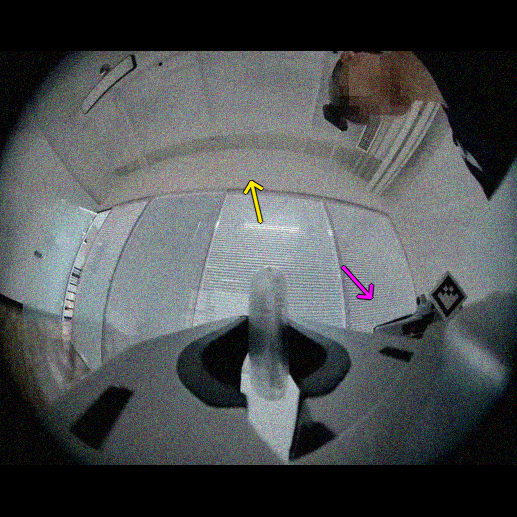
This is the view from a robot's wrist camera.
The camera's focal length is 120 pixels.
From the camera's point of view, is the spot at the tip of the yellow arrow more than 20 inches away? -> yes
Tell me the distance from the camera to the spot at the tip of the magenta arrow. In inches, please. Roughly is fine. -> approximately 29 inches
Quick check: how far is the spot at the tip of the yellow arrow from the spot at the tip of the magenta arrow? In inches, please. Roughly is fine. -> approximately 62 inches
